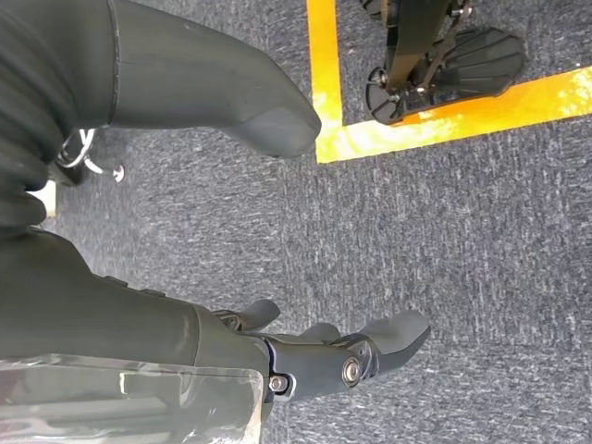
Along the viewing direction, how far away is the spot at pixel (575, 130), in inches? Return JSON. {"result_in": 21.9}
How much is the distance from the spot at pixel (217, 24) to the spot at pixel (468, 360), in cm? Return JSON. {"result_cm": 95.9}
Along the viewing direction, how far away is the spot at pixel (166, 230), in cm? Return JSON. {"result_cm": 113.4}
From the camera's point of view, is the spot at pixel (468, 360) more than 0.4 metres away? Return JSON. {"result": true}
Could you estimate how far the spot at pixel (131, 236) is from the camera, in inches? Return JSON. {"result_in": 48.6}
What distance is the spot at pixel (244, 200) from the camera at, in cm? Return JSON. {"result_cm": 95.4}
